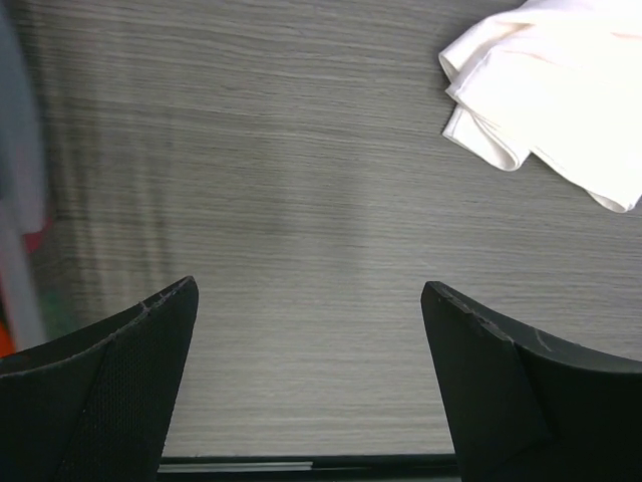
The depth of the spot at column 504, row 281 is 28.3 centimetres.
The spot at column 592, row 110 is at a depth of 26.9 centimetres.
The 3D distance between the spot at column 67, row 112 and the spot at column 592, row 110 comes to 33.8 centimetres.
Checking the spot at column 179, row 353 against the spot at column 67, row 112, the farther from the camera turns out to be the spot at column 67, row 112.
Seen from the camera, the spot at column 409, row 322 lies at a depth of 27.7 centimetres.
